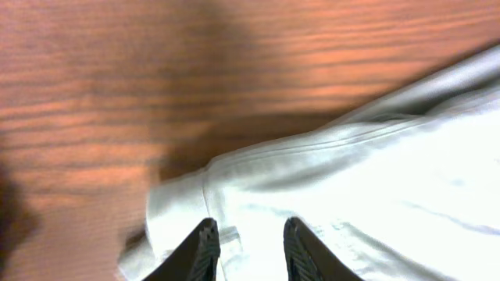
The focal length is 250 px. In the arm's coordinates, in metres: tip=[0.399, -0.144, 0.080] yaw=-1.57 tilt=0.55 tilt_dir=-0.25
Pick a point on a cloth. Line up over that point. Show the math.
Cloth: at (386, 178)
Spot straight below the gripper: (232, 197)
Error right in the image ~ 0.118 m
Error up in the image ~ 0.013 m
Image right, in the arm's axes = (cos(yaw), sin(yaw)) = (cos(-1.57), sin(-1.57)) = (0.001, -1.000)
Image up, in the arm's axes = (-sin(yaw), cos(yaw)) = (1.000, 0.001)
Move = error right * image right + error up * image up = 0.118 * (0.001, -1.000) + 0.013 * (1.000, 0.001) = (0.013, -0.118) m
New position = tip + move = (0.399, -0.144) + (0.013, -0.118) = (0.412, -0.262) m
Distance to move = sqrt(0.013**2 + (-0.118)**2) = 0.119 m
Already lined up (within 0.02 m)? 0.119 >= 0.02, so no
